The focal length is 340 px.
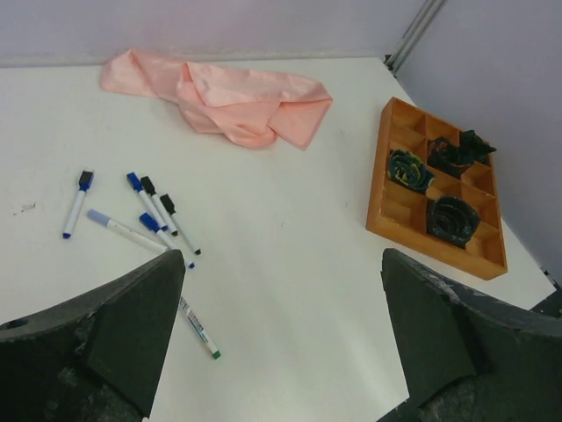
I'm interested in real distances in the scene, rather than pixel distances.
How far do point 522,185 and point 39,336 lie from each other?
90.8cm

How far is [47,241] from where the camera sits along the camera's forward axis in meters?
0.430

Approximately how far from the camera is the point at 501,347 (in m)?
0.066

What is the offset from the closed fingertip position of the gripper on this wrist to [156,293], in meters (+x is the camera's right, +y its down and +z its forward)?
(-0.042, 0.009, -0.032)

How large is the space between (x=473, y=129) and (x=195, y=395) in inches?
32.23

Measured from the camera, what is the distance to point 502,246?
24.82 inches

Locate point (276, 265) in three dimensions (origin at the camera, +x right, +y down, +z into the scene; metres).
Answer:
(-0.015, 0.082, 0.518)

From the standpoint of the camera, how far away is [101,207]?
0.476 metres

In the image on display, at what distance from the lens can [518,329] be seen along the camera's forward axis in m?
0.064

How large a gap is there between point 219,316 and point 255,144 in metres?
0.308

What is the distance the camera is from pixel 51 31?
529 mm

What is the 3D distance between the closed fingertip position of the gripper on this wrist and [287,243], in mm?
396

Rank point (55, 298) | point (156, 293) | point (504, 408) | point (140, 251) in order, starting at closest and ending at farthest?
point (504, 408) → point (156, 293) → point (55, 298) → point (140, 251)

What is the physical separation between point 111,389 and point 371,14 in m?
0.902

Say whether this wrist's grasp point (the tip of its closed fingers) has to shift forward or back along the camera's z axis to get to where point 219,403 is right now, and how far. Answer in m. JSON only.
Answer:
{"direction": "forward", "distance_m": 0.253}

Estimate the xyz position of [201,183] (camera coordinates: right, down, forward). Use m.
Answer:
(-0.136, -0.043, 0.549)

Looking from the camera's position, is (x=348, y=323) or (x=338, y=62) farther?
(x=338, y=62)

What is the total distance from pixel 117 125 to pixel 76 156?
0.279 ft

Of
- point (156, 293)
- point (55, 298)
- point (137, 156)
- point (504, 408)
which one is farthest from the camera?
point (137, 156)

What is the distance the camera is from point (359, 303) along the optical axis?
53.1cm

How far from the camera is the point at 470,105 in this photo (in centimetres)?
82.0

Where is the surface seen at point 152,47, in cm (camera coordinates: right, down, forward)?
(-24.6, -30.0, 62.5)

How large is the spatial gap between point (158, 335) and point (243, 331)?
35.5cm

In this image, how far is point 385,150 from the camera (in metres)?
0.669

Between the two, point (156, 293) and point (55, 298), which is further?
point (55, 298)

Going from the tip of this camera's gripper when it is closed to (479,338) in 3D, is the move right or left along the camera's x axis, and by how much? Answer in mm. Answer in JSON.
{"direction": "right", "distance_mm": 44}

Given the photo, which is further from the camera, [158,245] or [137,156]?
[137,156]
